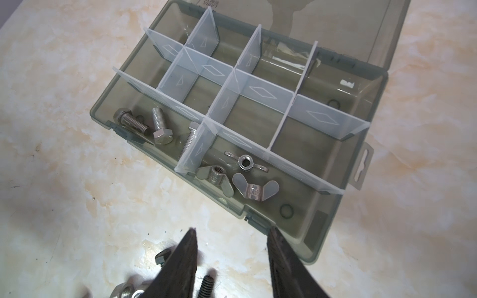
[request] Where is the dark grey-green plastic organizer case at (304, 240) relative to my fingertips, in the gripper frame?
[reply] right by 7.7 centimetres, down by 7.5 centimetres, forward by 4.9 centimetres
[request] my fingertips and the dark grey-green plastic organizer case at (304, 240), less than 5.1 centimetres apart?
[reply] no
